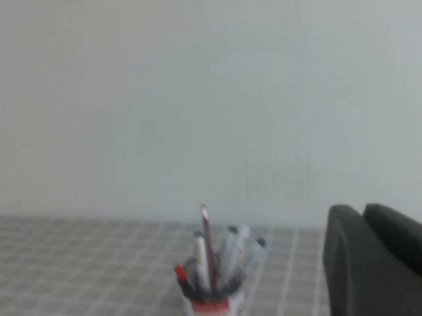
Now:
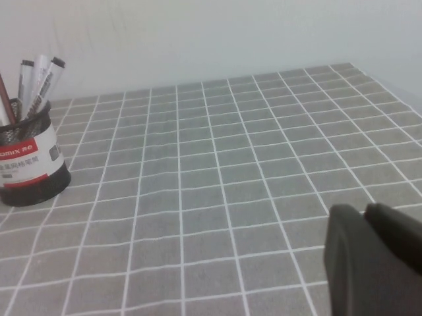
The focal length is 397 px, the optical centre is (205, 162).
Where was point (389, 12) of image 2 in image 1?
out of view
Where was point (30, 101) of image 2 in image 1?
[230, 265]
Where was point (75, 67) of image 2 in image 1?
[256, 202]
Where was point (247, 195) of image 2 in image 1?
out of view
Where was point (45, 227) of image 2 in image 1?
out of view
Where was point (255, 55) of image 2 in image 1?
out of view
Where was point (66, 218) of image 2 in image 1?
out of view
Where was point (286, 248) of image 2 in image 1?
out of view
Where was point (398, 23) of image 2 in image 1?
out of view
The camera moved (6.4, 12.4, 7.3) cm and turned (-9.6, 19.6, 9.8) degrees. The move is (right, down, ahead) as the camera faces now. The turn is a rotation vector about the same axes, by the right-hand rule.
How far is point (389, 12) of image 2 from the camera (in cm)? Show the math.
Same point in image 1: out of view, so can't triangulate
Estimated depth ≈ 72.6 cm
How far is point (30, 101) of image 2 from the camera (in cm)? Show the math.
Same point in image 1: (230, 265)
Lens distortion: small
With the camera's turn undone = (230, 265) rotated by (9.6, -19.6, -9.8) degrees = (105, 204)
Disparity in y = 204 - 101 = 103 px
Pixels from centre = 204 - 162 = 42 px
Depth = (focal length · move down - pixels from centre · move ahead) / disparity = (397 · 12.4 - 42 · 7.3) / 103 = (4922.8 - 306.6) / 103 = 4616.2 / 103 = 44.8 cm
